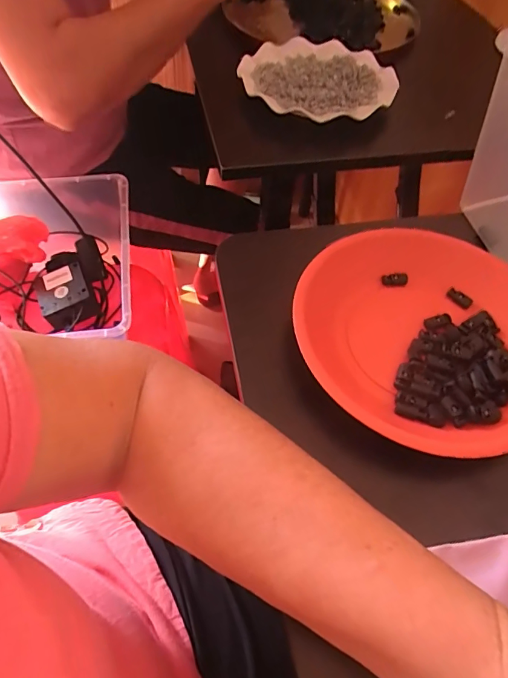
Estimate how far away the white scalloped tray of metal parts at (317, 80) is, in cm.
52.6
